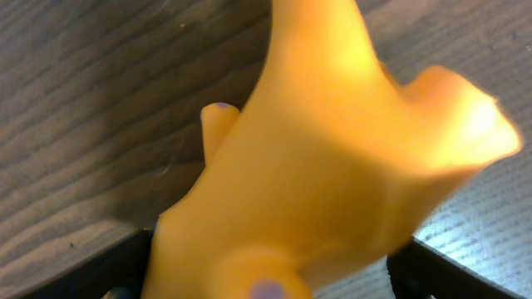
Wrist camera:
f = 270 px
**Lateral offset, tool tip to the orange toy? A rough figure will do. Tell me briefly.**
Maybe 2 cm to the right.

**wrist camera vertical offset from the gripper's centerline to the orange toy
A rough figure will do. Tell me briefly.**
4 cm up in the wrist view.

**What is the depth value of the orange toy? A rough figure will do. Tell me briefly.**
I'd estimate 7 cm.

